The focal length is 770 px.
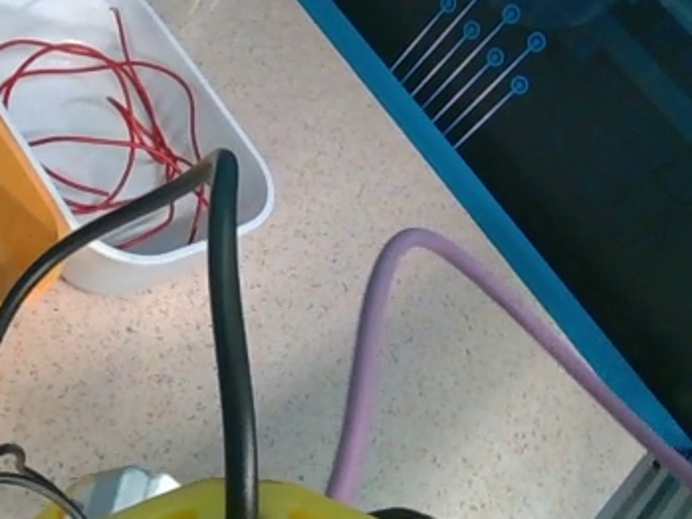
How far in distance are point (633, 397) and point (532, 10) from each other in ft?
1.212

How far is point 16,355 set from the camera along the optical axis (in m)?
0.426

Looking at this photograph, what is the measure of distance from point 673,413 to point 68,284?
22.70 inches

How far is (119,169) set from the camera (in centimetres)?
54.1

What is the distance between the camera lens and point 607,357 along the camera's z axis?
0.775 metres

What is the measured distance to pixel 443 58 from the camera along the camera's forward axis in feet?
2.645

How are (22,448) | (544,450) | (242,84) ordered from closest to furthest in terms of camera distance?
1. (22,448)
2. (544,450)
3. (242,84)

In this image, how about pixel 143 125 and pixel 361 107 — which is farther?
pixel 361 107

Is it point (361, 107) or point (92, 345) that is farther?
point (361, 107)

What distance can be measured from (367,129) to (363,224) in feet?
0.414

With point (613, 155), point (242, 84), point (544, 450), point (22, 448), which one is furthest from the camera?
point (613, 155)

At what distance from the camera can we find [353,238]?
64.9 centimetres

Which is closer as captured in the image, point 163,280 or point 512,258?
point 163,280

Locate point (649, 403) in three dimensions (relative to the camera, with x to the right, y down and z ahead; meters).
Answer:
(0.279, 0.134, 0.769)

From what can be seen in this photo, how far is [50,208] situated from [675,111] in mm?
528

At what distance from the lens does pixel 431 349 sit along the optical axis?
0.628m

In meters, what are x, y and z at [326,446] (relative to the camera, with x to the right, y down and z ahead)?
(-0.014, 0.124, 0.517)

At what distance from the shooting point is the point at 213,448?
467 mm

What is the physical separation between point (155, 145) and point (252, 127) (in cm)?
10.9

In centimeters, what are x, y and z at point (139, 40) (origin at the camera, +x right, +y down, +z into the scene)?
(-15.6, -16.7, 56.8)

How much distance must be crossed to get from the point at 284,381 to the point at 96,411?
0.450 feet

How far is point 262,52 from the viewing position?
2.370 feet

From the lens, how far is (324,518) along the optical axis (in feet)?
0.265
